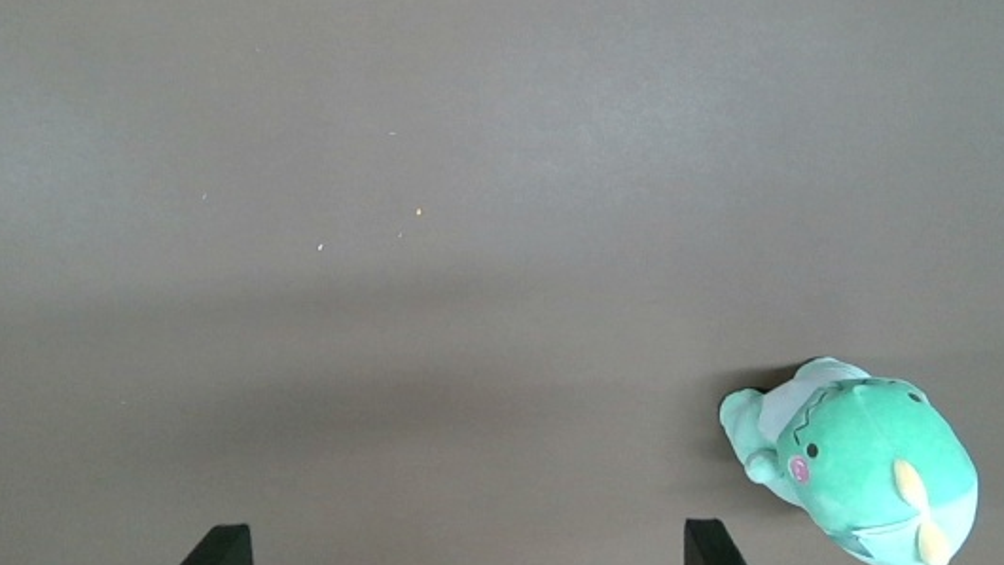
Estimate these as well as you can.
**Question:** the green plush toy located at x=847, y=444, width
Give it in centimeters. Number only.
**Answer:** 9.8

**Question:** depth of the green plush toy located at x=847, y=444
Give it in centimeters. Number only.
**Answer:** 41.6

